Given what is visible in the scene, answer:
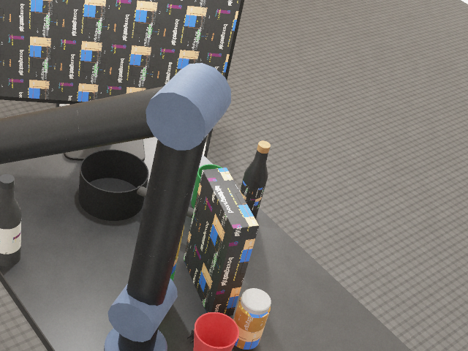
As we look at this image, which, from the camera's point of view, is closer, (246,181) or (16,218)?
(16,218)

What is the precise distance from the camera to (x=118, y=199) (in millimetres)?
1742

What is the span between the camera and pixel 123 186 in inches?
74.36

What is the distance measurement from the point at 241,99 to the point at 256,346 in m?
2.627

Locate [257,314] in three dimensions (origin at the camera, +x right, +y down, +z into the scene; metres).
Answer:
(0.047, 0.285, 1.479)

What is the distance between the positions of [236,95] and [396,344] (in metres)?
2.604

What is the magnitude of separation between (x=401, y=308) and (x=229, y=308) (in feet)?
5.276

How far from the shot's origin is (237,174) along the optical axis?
3517 millimetres

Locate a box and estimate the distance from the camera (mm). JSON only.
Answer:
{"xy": [219, 241], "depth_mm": 1501}

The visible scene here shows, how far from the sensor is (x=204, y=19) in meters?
1.822

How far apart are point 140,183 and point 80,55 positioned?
35.9 centimetres

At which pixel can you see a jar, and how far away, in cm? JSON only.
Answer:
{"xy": [251, 317], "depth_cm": 148.3}

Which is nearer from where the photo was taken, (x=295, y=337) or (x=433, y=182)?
(x=295, y=337)

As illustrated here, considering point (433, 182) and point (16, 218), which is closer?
point (16, 218)

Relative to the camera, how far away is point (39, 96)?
1886 millimetres

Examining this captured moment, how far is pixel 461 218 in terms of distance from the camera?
3.593 meters

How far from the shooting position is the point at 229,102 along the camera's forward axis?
112.5cm

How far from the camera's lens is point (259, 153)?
5.790 feet

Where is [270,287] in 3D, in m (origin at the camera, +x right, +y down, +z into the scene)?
(0.086, 0.266, 1.713)
